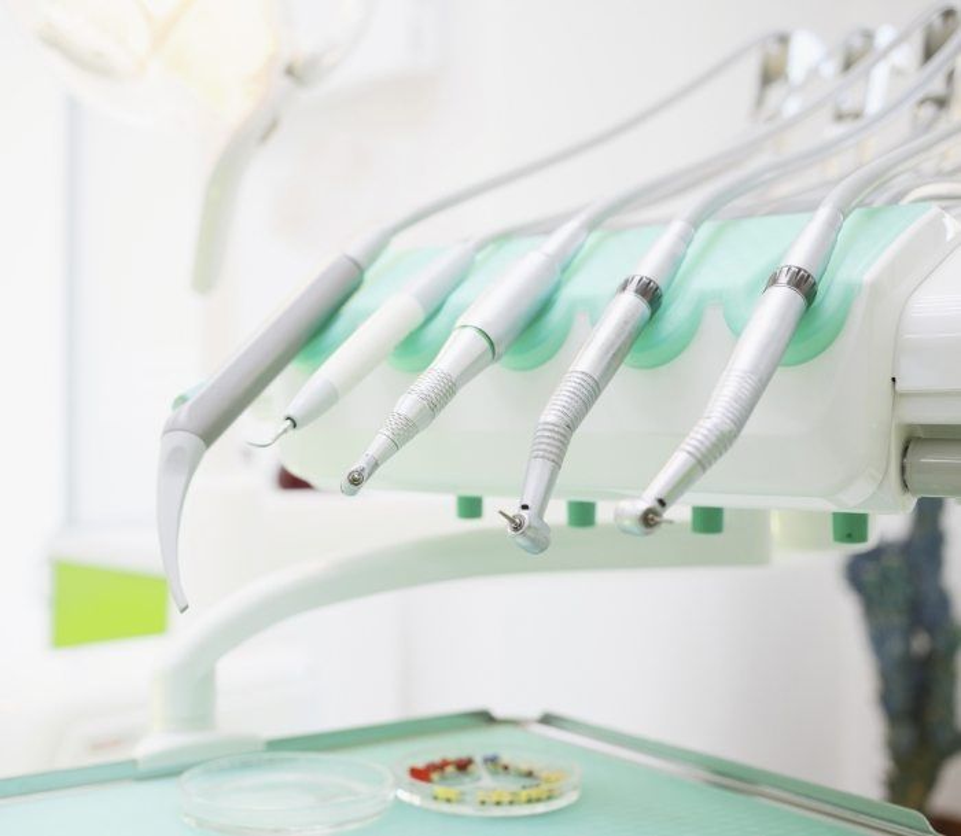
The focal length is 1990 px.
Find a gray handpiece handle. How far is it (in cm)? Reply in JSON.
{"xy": [265, 354], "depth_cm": 94.2}
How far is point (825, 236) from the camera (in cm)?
81.5
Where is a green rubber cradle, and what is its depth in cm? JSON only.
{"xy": [615, 258], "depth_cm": 91.2}
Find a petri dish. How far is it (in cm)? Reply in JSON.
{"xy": [488, 783], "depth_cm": 103.7}
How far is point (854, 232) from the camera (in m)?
0.845
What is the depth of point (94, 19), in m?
1.250
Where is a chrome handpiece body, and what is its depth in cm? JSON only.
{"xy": [592, 379], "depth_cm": 78.5}
